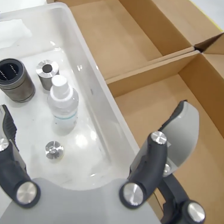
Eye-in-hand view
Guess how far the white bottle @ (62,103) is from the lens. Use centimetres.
I'd say 16 centimetres.
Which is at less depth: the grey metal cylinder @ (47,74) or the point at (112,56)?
The grey metal cylinder @ (47,74) sits closer.
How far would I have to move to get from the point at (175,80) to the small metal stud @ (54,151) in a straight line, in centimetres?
It comes to 29 centimetres.
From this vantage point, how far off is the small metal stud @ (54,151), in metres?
Approximately 0.19 metres.
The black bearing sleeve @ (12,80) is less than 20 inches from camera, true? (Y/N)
Y
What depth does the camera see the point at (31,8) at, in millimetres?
198 millimetres or so.
